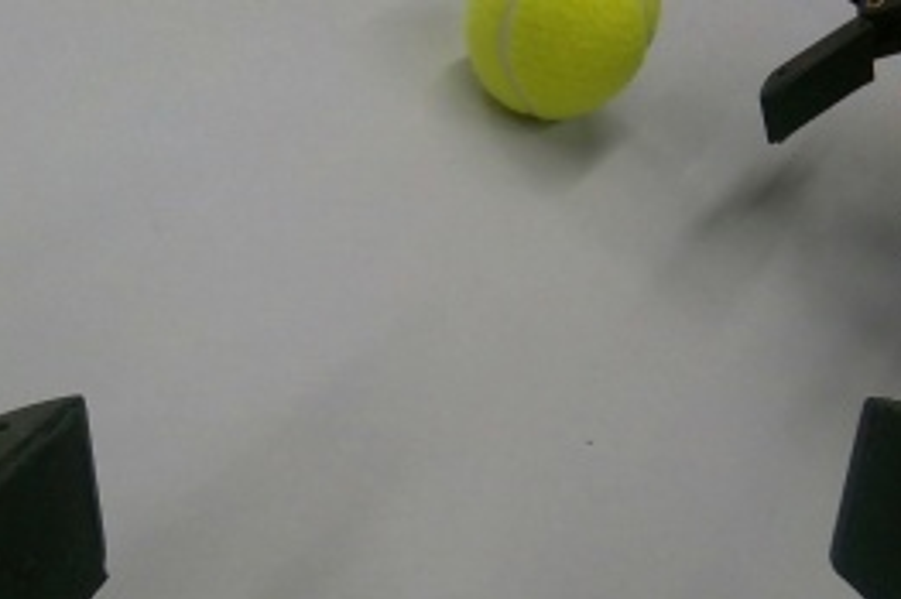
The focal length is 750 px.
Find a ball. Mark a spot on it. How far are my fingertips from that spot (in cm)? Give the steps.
Where the fingertips would meet: at (453, 424), depth ~ 11.2 cm
Ball: at (560, 53), depth ~ 24.0 cm
Forward = object depth - fingertip depth = 24.0 - 11.2 = 12.8 cm
Right of the fingertips ~ 4.6 cm
Down from the fingertips ~ -11.8 cm
Straight-line distance = sqrt(forward**2 + right**2 + down**2) = sqrt(12.8**2 + 4.6**2 + (-11.8)**2) = 18.0 cm
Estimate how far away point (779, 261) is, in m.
0.286
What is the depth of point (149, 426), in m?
0.187
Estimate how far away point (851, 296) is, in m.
0.288
